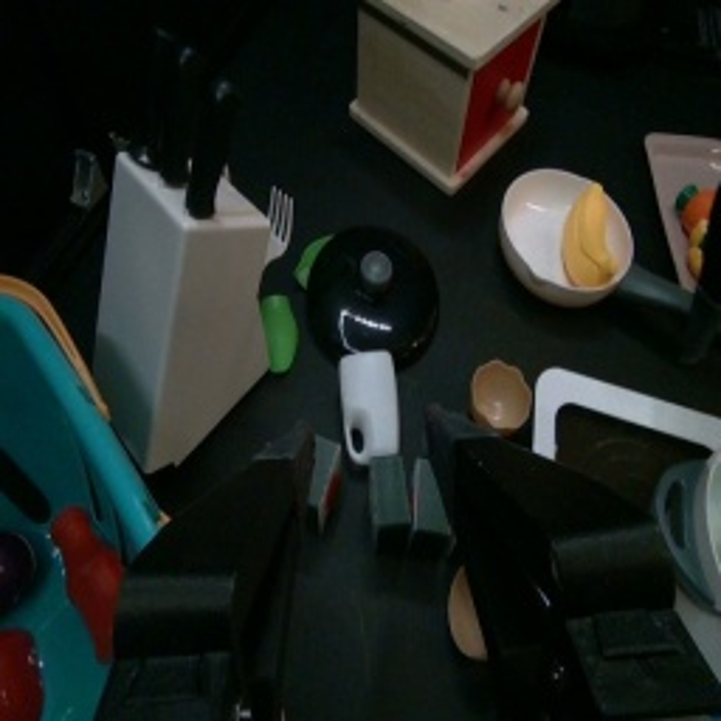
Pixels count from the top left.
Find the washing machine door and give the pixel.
not found
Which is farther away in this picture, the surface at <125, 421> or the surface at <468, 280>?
the surface at <468, 280>
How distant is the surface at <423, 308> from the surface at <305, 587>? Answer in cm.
roughly 18.4 cm
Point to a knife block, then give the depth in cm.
<192, 257>, 23.7 cm
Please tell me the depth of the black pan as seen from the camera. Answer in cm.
roughly 35.5 cm
